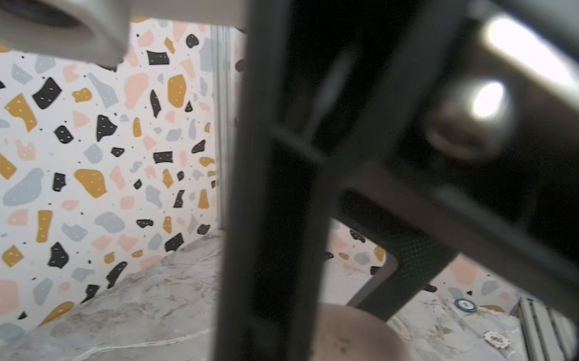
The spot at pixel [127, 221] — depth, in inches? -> About 26.7in.
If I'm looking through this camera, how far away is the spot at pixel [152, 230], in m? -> About 0.736m.
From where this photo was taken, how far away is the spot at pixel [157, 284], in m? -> About 0.640m.
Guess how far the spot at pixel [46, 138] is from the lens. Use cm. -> About 53.4cm.
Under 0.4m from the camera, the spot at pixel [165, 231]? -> No.
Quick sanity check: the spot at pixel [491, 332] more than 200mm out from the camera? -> Yes.
